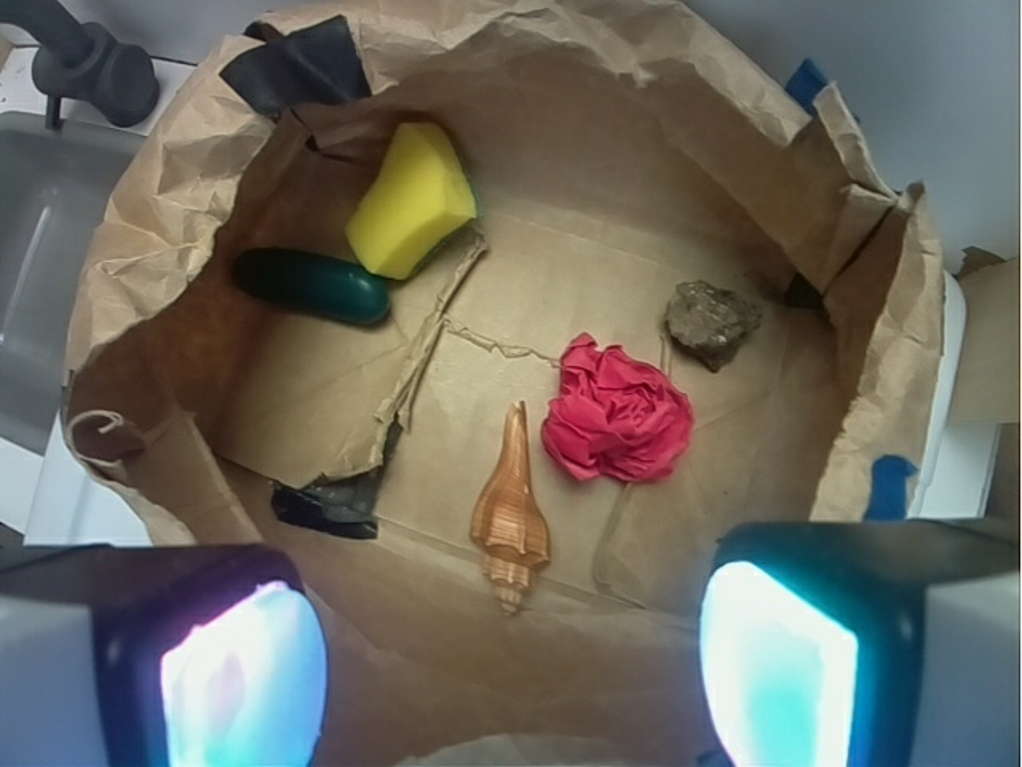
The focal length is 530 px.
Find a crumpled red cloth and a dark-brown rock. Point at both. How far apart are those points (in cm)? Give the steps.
Crumpled red cloth: at (617, 414), depth ≈ 19.6 cm
Dark-brown rock: at (713, 323), depth ≈ 21.0 cm
Offset in the image plane ≈ 5.6 cm
Depth offset = 21.0 − 19.6 = 1.4 cm
Straight-line distance = √(offset in the image plane² + depth offset²) = √(5.6² + 1.4²) = 5.8 cm
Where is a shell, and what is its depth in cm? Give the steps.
Position in the image: (513, 513)
Opposite edges: (472, 516), (535, 503)
Size in the image = √((535 − 472)² + (516 − 503)²) = 64 px
Actual size ≈ 2.6 cm
Distance from the camera = focal length × actual size ÷ size in the image = 530 × 2.6 ÷ 64 = 21.5 cm
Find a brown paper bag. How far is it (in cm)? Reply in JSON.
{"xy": [158, 274], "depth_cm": 14.6}
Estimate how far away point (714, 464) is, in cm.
23.3
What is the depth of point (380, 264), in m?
0.22
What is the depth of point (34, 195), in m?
0.33
